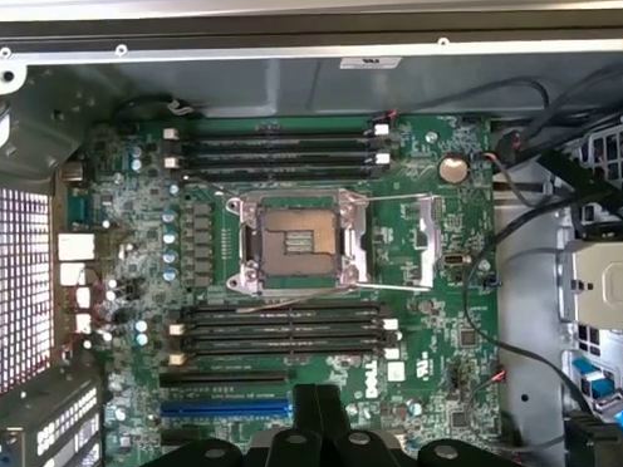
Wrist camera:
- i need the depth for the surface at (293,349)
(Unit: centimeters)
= 35.5
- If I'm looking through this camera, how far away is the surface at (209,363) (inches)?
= 13.9
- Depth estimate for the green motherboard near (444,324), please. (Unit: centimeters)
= 36.3
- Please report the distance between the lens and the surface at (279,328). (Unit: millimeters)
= 355
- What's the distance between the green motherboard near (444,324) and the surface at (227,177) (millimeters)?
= 188
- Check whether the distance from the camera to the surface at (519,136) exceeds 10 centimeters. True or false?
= True
